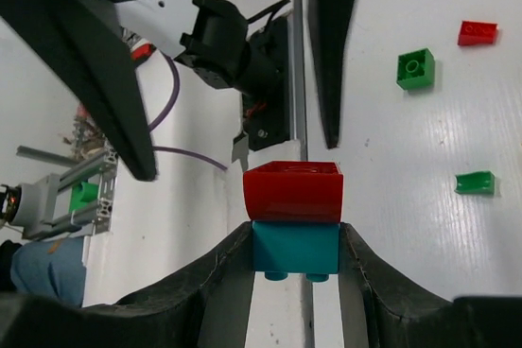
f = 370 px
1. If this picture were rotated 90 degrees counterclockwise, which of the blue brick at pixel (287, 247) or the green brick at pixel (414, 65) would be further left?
the green brick
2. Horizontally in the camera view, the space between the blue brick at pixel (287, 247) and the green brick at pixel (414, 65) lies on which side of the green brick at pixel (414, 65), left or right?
left
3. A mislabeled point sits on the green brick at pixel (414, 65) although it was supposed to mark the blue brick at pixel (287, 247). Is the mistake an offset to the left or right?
right
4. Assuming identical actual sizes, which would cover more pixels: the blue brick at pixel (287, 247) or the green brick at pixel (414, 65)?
the blue brick
